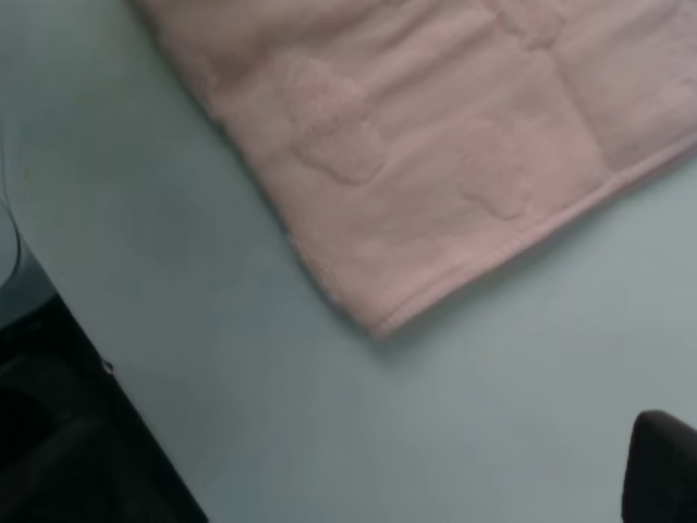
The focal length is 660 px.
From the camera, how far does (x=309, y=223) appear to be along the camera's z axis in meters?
0.267

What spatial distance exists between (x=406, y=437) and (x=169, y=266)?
12.6 centimetres

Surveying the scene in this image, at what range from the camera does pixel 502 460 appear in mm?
296

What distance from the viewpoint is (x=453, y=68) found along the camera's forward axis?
0.257 meters

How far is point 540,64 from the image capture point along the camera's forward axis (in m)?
0.257

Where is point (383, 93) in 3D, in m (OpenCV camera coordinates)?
(0.013, -0.067, 0.258)

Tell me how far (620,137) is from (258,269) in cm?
15.4

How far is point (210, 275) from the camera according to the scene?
27.6 cm

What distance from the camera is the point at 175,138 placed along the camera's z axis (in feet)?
0.862

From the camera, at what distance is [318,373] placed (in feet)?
0.943

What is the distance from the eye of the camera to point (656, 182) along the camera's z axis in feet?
0.880

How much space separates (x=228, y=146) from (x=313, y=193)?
0.038 m

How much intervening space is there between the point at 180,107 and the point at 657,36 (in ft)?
0.608

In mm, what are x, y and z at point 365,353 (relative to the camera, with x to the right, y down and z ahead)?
(7, 38, 284)
